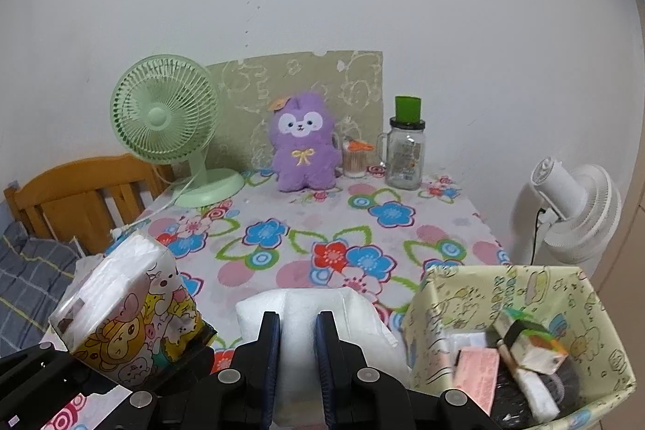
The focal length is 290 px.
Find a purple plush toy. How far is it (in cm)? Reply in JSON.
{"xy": [305, 144], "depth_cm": 54.2}
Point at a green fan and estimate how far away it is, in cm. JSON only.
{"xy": [164, 116], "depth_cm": 41.8}
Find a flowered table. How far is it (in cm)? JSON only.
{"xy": [336, 228], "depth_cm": 45.7}
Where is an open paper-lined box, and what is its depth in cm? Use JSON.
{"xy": [452, 297], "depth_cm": 22.8}
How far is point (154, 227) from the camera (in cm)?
52.1
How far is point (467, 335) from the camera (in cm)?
24.8
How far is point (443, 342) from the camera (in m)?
0.163
